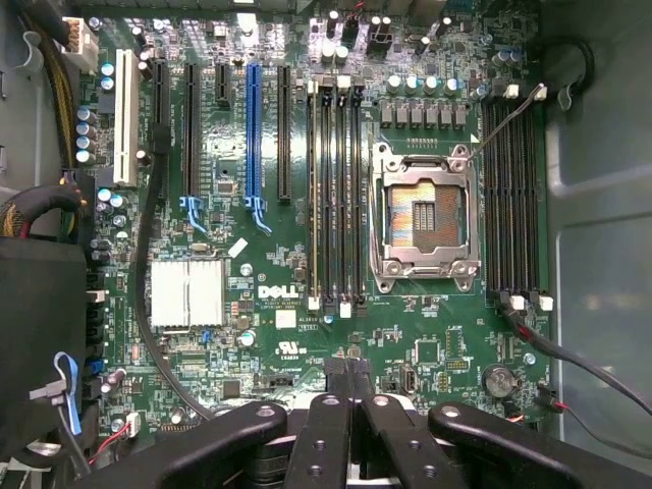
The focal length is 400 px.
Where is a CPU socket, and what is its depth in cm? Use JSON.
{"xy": [422, 196], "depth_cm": 27.6}
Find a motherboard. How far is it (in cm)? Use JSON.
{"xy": [333, 223], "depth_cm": 27.1}
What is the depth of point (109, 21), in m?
0.267
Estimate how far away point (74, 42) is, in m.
0.239
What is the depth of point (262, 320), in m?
0.266
